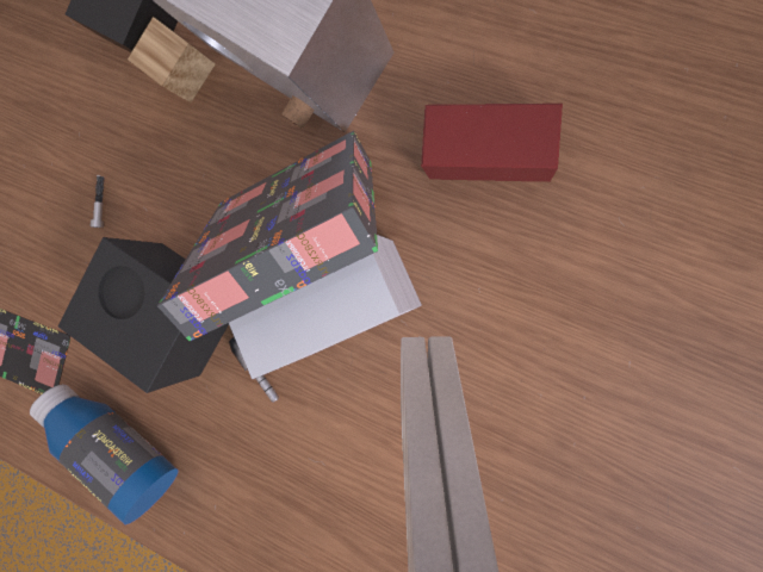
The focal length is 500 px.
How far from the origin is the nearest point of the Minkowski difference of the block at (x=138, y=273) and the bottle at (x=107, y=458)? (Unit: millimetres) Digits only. 54
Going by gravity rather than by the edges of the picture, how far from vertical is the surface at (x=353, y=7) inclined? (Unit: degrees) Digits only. 0
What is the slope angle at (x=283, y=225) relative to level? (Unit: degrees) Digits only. 56
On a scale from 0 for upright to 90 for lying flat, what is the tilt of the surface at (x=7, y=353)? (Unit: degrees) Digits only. 90
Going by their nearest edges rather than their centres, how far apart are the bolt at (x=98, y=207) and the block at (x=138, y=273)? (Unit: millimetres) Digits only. 49
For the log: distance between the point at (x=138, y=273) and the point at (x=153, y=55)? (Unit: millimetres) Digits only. 151
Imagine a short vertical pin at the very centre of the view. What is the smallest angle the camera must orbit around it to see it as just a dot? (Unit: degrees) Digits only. 13
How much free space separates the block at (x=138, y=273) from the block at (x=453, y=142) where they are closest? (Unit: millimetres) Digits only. 158
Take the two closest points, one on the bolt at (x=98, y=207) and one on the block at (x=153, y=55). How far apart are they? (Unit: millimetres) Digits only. 86
